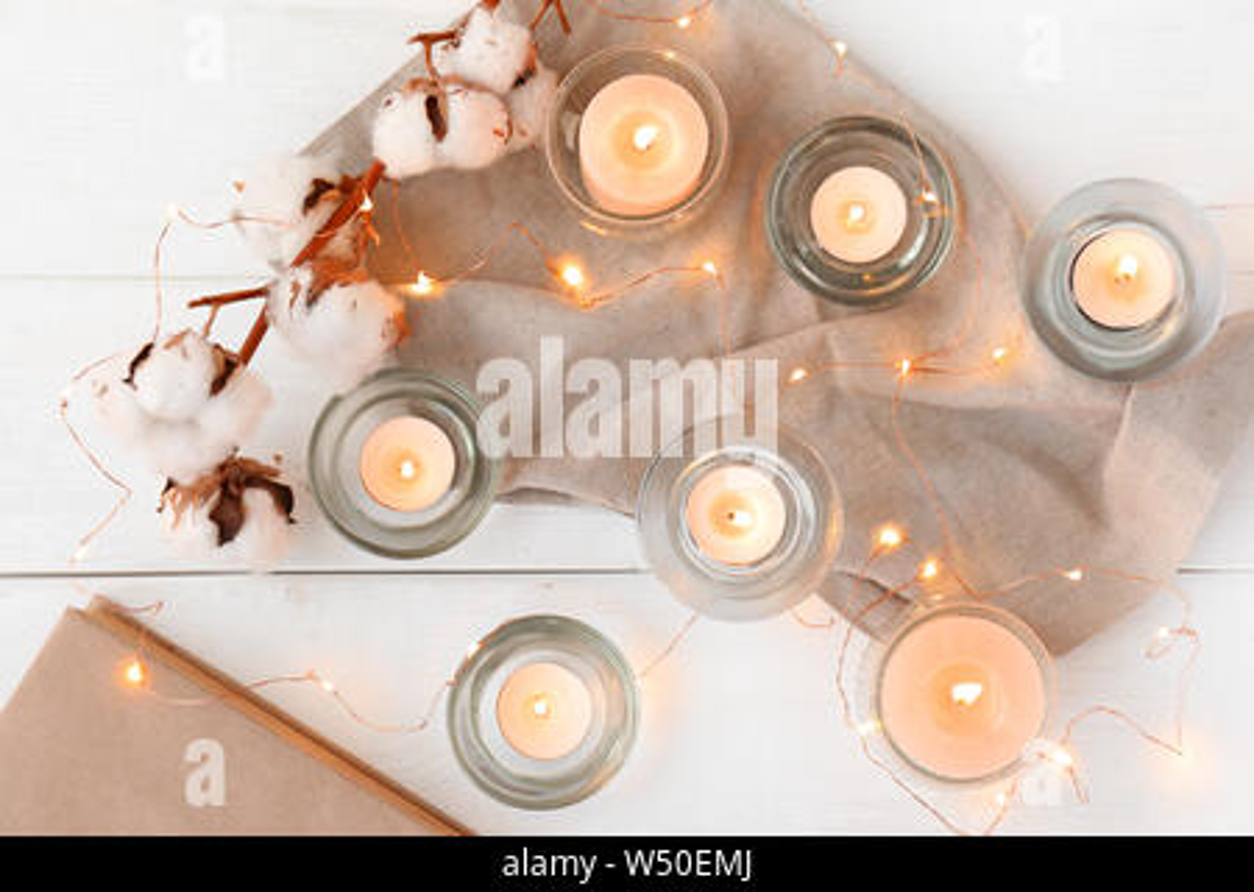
the glass candle holder at 1124,280 distance from lens = 28.1 inches.
the white cotton fiber at 338,327 distance to camera = 27.0 inches.
measured distance the glass candle holder at 1124,280 to the white cotton fiber at 338,327 = 12.0 inches.
point 26,121 distance to camera = 29.8 inches.
